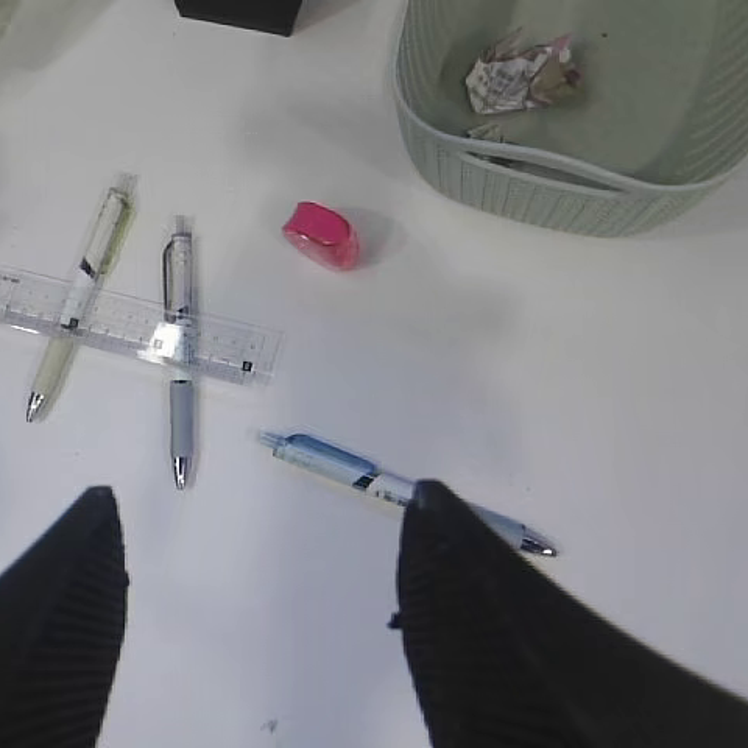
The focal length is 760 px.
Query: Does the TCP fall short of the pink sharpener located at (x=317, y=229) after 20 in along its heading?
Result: No
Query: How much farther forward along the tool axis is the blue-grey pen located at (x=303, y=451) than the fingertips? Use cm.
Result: 22.3
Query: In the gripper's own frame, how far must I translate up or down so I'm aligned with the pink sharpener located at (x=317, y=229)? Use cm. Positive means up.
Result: -3.1
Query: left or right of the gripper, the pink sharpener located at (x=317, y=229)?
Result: right
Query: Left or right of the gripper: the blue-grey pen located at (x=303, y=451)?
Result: right
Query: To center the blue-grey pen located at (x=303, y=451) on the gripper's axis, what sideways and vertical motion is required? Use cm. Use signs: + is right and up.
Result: (2.7, -13.2)
